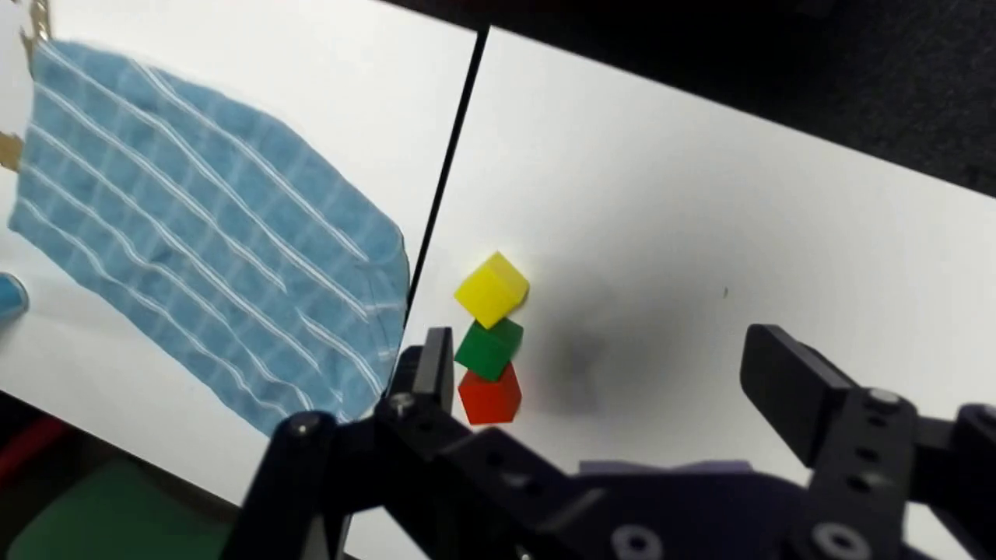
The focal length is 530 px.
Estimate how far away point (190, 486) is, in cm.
86.9
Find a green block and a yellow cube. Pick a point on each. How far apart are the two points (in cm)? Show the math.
Green block: at (489, 344), depth ~ 53.3 cm
Yellow cube: at (492, 290), depth ~ 50.6 cm
Offset in the image plane ~ 5.5 cm
Depth offset = 53.3 - 50.6 = 2.7 cm
Distance = sqrt(offset in the image plane**2 + depth offset**2) = sqrt(5.5**2 + 2.7**2) = 6.1 cm
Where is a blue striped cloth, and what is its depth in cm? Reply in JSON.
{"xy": [184, 204], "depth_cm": 62.7}
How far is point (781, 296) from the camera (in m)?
0.49
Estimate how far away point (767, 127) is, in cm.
43.9
